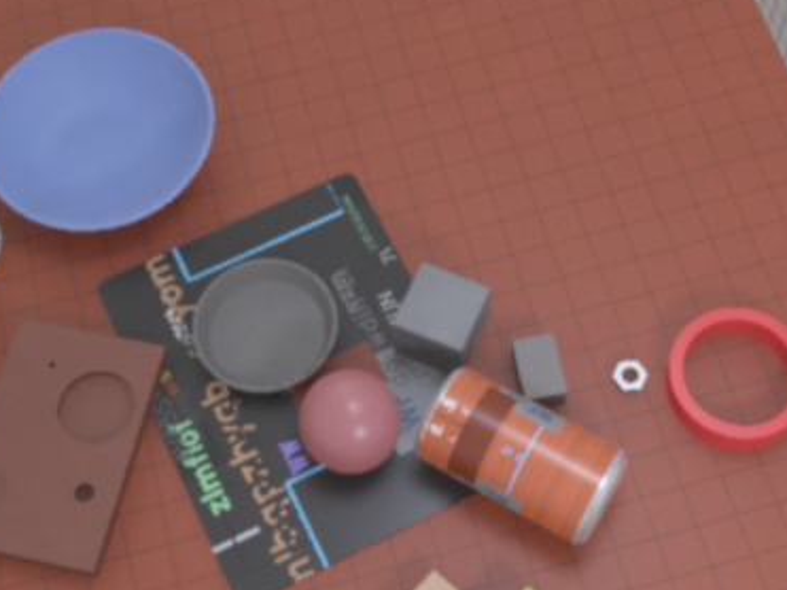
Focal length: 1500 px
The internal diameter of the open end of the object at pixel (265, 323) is 94 mm.
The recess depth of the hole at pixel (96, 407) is 8 mm.
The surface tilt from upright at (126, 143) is 90 deg.
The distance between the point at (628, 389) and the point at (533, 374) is 66 mm.
